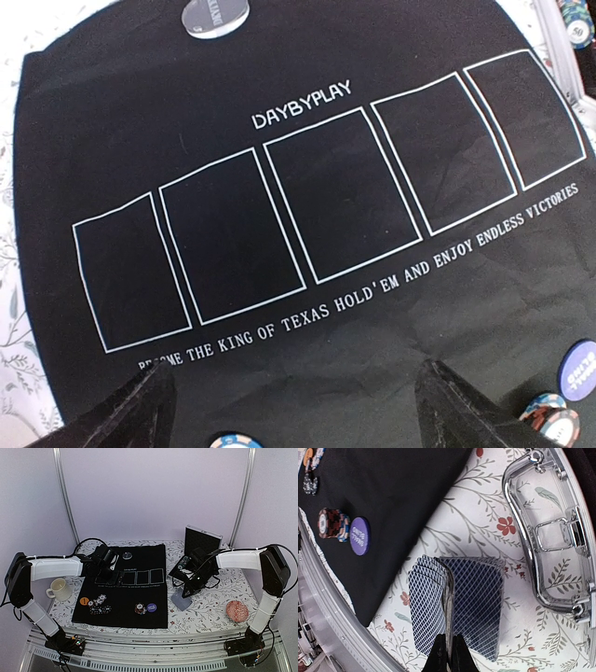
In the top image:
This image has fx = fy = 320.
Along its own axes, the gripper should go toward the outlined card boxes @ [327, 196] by 1.9cm to the right and 1.8cm up.
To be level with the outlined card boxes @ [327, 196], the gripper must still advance 11.7cm.
